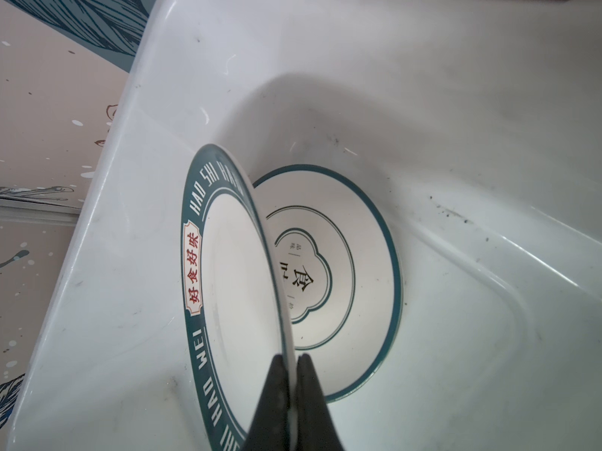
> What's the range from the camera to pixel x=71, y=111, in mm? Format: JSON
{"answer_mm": 272}
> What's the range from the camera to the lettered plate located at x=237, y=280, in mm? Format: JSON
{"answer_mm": 152}
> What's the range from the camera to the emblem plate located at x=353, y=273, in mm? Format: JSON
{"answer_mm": 197}
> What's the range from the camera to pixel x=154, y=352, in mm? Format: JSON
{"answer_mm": 296}
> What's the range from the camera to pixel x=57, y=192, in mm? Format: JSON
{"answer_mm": 502}
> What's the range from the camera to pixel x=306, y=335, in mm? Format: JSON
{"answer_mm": 216}
